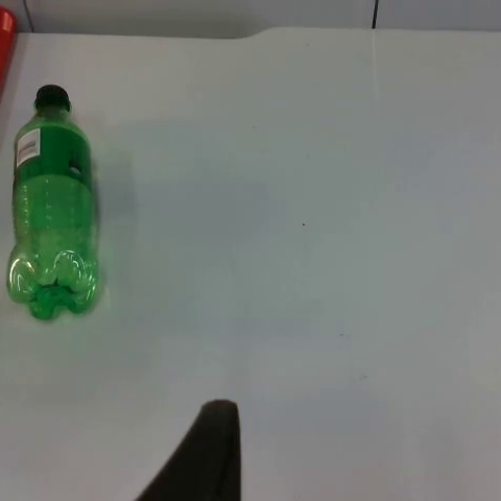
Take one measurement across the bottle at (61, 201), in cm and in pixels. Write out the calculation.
Physical size ~ 5.9 cm
Endpoints: (13, 201), (95, 201)
Apparent size = 95 - 13 = 82 px
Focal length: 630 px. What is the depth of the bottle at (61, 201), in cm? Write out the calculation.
Depth = focal length * physical size / apparent size = 630 * 5.9 / 82 = 45.3 cm
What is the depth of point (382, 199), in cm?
55.1
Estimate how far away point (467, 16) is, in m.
0.714
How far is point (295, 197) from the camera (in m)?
0.552
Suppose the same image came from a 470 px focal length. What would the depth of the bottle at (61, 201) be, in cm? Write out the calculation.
Depth = focal length * physical size / apparent size = 470 * 5.9 / 82 = 33.8 cm
